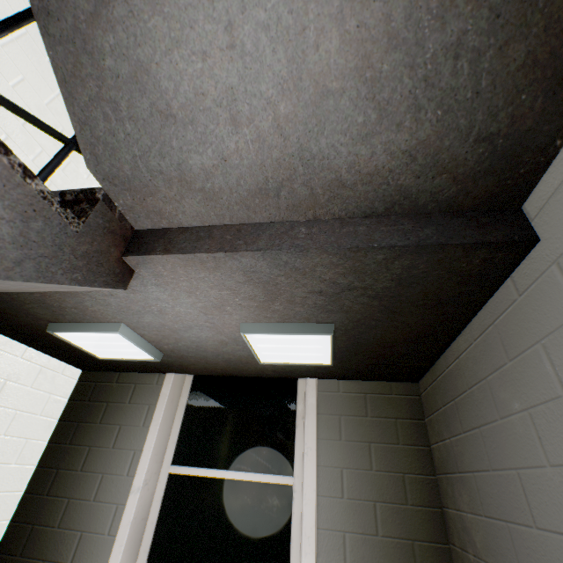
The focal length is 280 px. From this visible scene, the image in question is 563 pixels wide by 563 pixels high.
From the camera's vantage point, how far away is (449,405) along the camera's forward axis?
1.61 meters

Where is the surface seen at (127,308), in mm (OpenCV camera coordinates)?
(-837, 145, 1525)

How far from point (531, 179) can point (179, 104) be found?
1.13 metres

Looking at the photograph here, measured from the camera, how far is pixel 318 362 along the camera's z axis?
1856 mm

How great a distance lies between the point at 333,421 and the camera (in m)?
2.12

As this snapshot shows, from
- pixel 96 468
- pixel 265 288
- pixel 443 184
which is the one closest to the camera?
pixel 443 184

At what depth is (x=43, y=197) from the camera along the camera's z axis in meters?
0.84

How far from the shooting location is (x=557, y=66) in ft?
2.32

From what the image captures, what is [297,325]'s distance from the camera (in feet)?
4.95

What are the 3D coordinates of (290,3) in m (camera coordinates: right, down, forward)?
(0.02, -0.72, 0.73)

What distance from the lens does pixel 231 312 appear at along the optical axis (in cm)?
147

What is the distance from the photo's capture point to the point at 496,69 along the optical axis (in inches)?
28.6

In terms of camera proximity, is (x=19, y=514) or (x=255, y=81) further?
(x=19, y=514)

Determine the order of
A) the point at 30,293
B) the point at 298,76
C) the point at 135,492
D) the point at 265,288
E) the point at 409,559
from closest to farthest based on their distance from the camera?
the point at 298,76
the point at 265,288
the point at 30,293
the point at 409,559
the point at 135,492

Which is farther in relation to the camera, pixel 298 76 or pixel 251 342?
pixel 251 342

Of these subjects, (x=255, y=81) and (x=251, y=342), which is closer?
(x=255, y=81)

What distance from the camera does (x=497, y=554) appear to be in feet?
3.85

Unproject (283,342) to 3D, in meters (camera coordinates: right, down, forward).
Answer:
(0.01, 0.35, 1.62)

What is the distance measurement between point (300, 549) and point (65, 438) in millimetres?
2032

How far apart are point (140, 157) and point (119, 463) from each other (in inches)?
91.7

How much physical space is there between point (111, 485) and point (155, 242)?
206 centimetres

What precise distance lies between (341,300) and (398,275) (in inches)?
11.1

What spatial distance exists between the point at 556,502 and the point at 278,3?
164 centimetres
